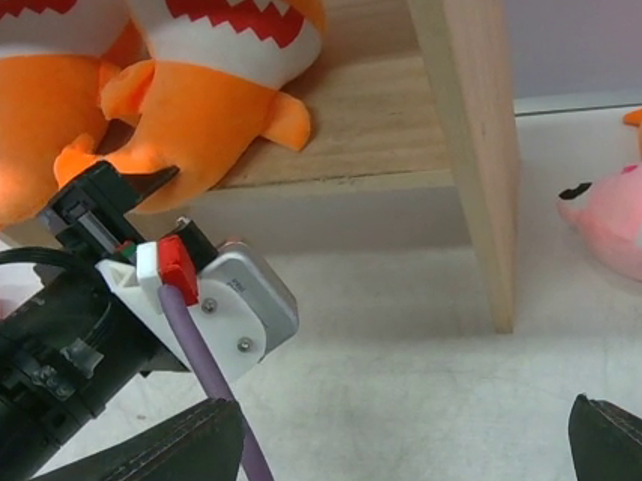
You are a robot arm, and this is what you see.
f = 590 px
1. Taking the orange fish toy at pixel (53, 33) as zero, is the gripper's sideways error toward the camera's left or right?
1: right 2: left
1
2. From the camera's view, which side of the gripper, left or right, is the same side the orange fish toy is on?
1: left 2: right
1
